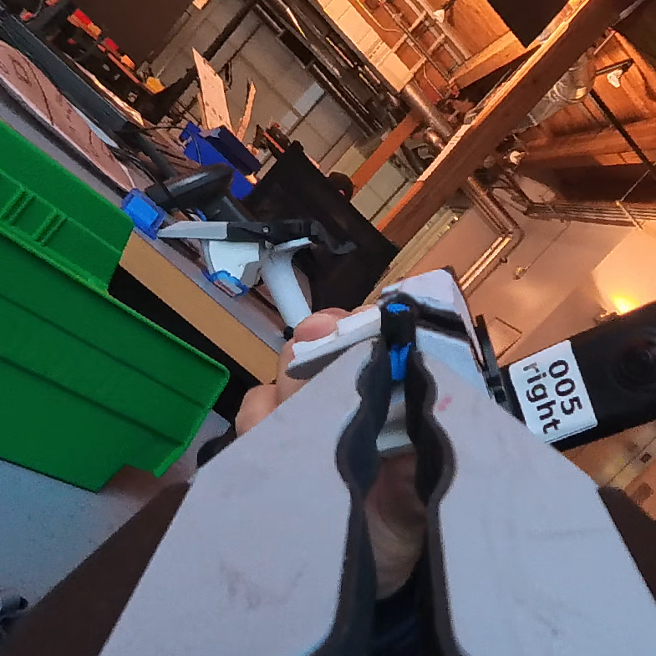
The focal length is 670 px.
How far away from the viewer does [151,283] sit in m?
0.617

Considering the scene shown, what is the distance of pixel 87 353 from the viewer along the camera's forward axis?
325mm

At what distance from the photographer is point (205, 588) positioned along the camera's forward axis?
7.7 cm

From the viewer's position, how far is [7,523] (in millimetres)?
301

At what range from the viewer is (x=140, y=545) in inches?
3.33
